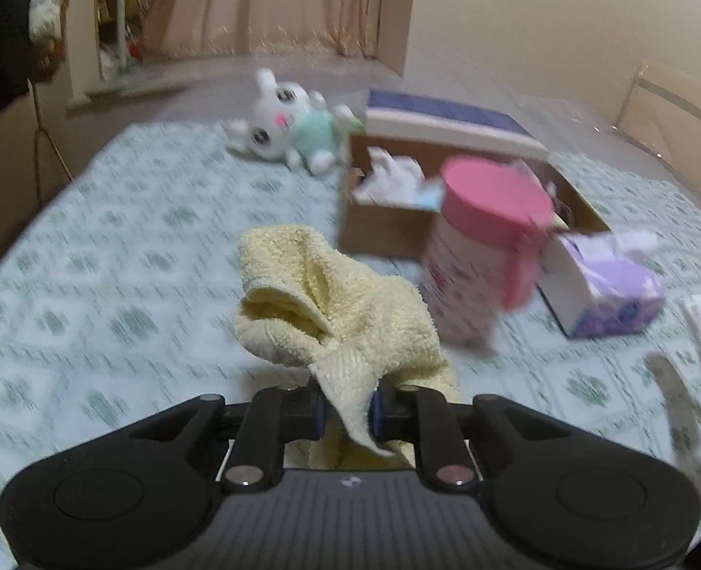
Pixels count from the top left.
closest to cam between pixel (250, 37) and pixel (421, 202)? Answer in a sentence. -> Pixel (421, 202) is closest.
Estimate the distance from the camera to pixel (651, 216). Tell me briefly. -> About 577 mm.
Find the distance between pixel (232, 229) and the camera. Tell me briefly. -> Estimated at 398 mm.
